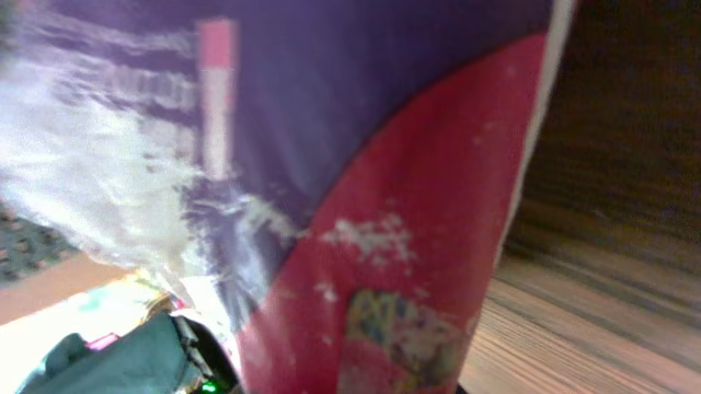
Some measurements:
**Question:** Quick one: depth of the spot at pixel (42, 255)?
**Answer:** Along the camera's viewing axis, the spot at pixel (42, 255) is 406 millimeters out.

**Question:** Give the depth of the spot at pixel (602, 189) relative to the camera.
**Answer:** Looking through the camera, the spot at pixel (602, 189) is about 73 millimeters away.

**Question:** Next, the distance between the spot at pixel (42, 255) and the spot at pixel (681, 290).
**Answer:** The distance from the spot at pixel (42, 255) to the spot at pixel (681, 290) is 540 millimeters.

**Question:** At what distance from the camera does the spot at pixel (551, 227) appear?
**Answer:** The distance from the camera to the spot at pixel (551, 227) is 84 millimeters.

